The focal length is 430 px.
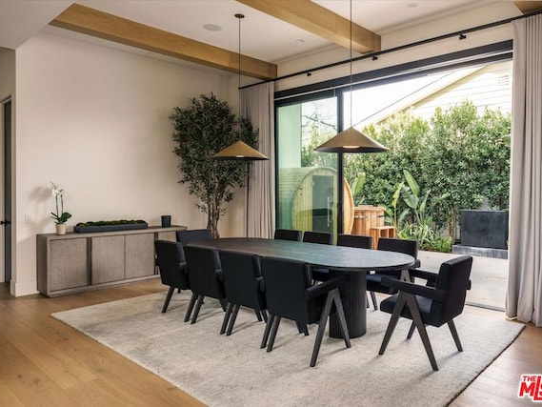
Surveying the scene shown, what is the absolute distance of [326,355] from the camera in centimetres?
339

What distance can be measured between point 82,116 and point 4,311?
8.73 feet

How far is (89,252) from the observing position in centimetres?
546

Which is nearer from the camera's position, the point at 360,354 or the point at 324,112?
the point at 360,354

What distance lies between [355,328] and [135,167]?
13.6 feet

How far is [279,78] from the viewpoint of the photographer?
6.72 meters

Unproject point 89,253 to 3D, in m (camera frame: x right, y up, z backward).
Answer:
(-2.36, -0.64, -5.46)

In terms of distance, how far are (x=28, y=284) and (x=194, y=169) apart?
2.72m

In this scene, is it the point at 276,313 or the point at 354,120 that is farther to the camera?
the point at 354,120

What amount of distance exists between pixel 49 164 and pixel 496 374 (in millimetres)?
5377

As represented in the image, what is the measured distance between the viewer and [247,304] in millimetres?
3605

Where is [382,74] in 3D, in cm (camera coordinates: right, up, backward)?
(142, 164, -549)

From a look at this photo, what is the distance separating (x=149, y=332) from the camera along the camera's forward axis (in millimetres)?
3919

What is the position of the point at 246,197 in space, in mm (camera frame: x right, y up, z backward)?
(-422, 97, -7221)

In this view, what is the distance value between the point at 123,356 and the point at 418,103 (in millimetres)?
8129

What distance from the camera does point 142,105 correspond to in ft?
21.0

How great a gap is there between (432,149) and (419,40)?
12.3ft

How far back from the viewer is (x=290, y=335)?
3815 millimetres

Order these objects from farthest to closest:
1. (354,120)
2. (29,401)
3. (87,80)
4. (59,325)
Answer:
(354,120) > (87,80) > (59,325) > (29,401)

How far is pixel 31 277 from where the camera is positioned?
5.36 metres

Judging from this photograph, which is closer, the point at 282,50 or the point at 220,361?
the point at 220,361

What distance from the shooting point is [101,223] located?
18.9 feet

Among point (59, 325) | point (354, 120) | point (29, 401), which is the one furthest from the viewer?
point (354, 120)
